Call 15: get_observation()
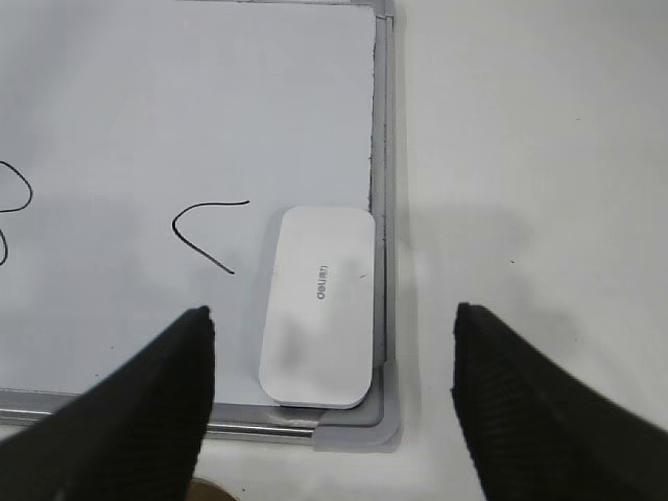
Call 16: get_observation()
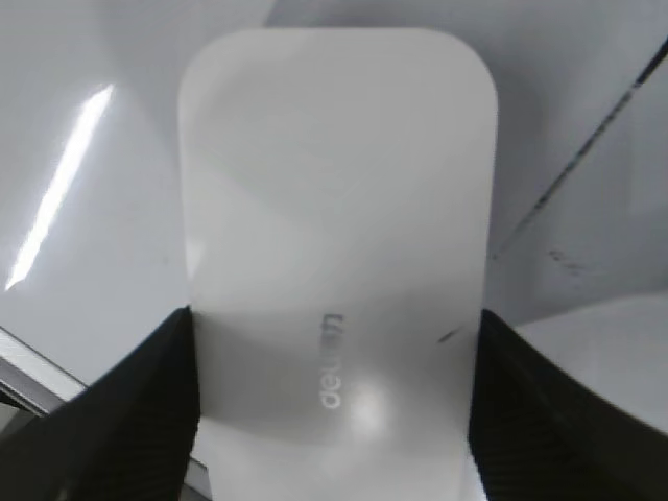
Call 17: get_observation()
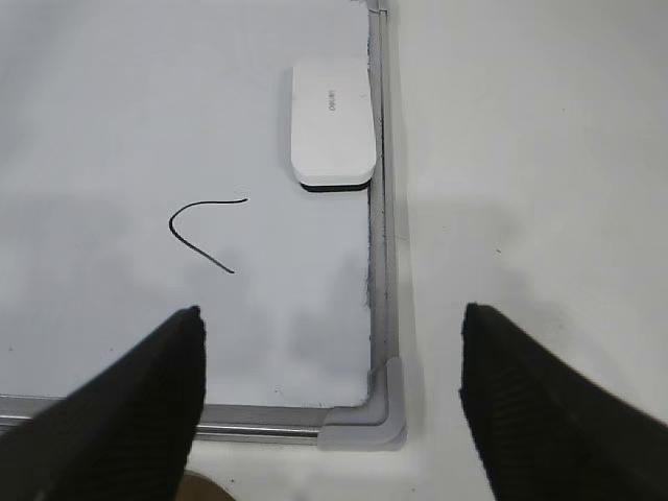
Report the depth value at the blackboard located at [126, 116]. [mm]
422
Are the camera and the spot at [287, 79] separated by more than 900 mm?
No
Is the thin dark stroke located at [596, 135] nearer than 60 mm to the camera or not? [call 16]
No
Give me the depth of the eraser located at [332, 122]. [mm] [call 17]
404
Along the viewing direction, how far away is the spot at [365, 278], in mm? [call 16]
101
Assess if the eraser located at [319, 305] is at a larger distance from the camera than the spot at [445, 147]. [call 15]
No
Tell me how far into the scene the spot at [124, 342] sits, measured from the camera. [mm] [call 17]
315
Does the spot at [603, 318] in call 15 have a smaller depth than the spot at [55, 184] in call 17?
Yes
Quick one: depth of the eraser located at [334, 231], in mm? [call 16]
99
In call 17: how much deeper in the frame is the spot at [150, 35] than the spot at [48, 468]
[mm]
418
